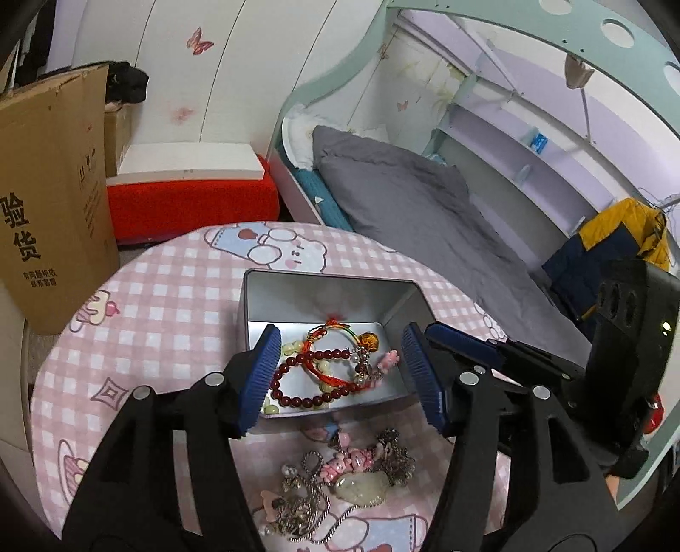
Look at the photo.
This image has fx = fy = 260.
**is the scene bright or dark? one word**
Bright

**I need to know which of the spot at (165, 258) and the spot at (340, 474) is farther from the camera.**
Looks like the spot at (165, 258).

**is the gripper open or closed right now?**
The gripper is open.

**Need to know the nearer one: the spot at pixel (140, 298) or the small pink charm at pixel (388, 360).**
Should be the spot at pixel (140, 298).

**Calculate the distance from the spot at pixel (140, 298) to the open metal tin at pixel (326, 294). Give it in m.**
Somewhere around 0.157 m.

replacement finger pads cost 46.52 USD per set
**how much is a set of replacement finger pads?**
46.52 USD

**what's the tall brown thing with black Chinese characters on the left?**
a cardboard box

